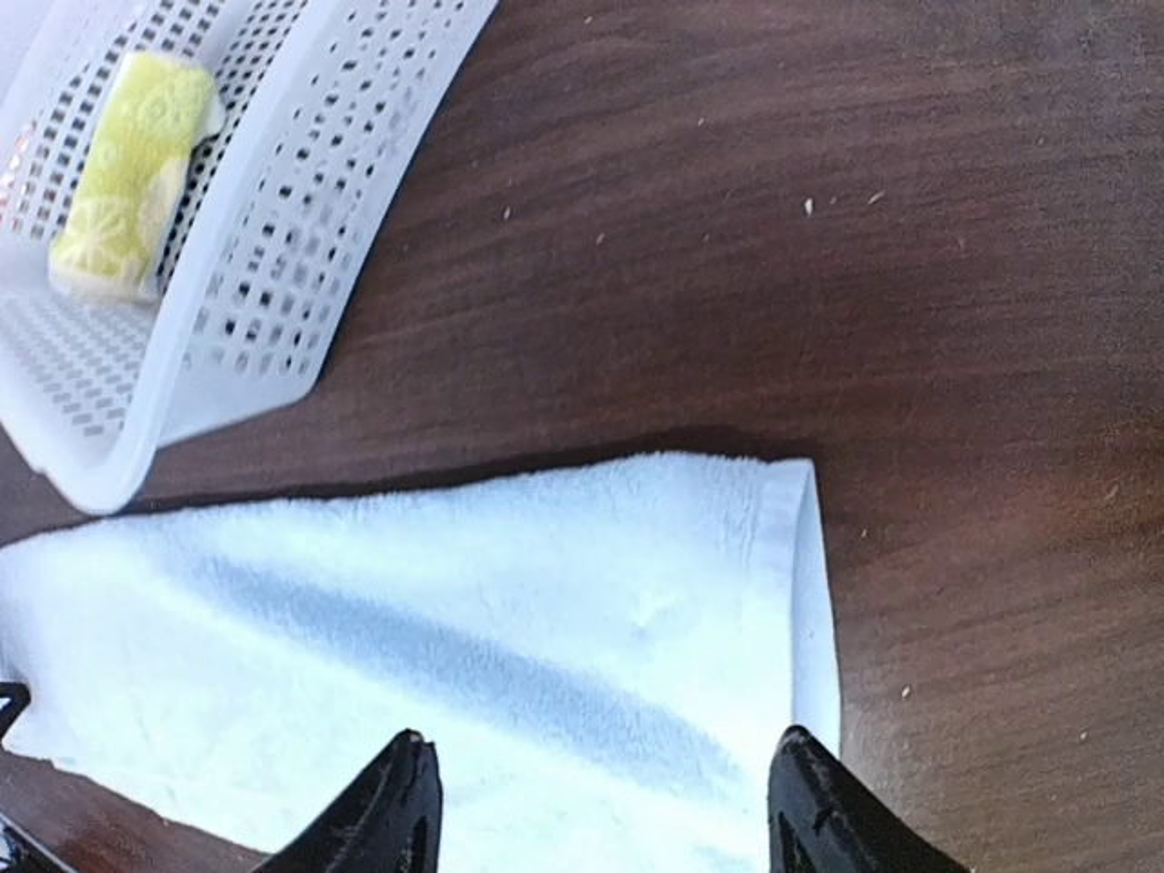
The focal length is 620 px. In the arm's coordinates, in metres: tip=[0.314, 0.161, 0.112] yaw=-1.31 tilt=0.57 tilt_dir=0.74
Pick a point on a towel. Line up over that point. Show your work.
Towel: pixel (164, 108)
Spot straight below the gripper: (690, 631)
Offset right in the image: about -0.220 m
Offset up in the image: about 0.220 m
Image right, in the arm's axes = (cos(yaw), sin(yaw)) = (cos(-1.31), sin(-1.31)) = (0.258, -0.966)
Image up, in the arm's axes = (-sin(yaw), cos(yaw)) = (0.966, 0.258)
Move = offset right * image right + offset up * image up = -0.220 * (0.258, -0.966) + 0.220 * (0.966, 0.258) = (0.156, 0.269) m
Target = tip + move = (0.314, 0.161) + (0.156, 0.269) = (0.470, 0.430) m
Distance to move = sqrt(0.156^2 + 0.269^2) = 0.311 m
Lined up to begin with (within 0.02 m)? 0.311 >= 0.02, so no
